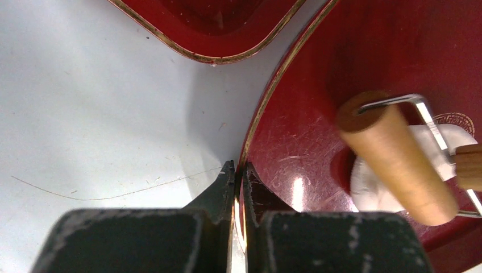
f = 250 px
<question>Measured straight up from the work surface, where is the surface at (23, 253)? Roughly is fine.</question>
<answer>0 cm</answer>
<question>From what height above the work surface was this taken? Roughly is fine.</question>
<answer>13 cm</answer>
